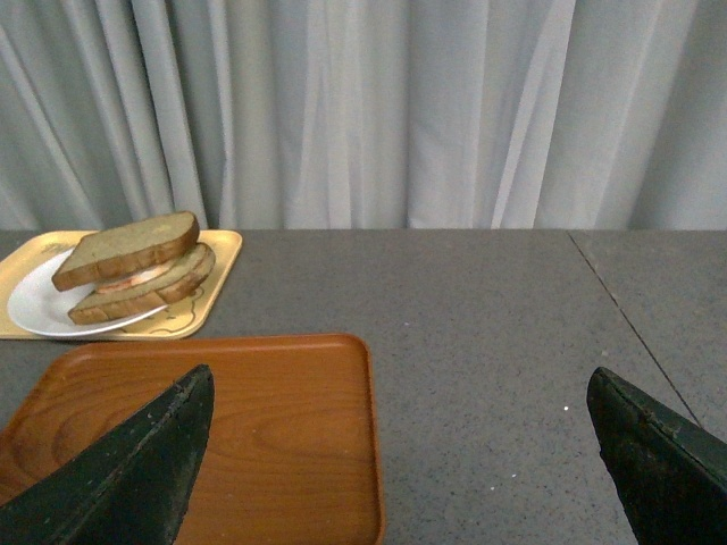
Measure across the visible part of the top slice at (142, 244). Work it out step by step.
Real size ~ 14.4 cm
Opposite edges: (59, 267), (198, 230)
Size in pixels = sqrt((198 - 59)**2 + (267 - 230)**2) = 144 px
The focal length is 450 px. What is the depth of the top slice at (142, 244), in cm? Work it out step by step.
Distance from the camera = focal length * real size / size in pixels = 450 * 14.4 / 144 = 45.0 cm
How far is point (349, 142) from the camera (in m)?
0.611
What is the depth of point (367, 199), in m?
0.666
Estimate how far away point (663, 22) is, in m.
0.518
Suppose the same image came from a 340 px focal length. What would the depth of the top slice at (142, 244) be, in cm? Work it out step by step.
Distance from the camera = focal length * real size / size in pixels = 340 * 14.4 / 144 = 34.0 cm
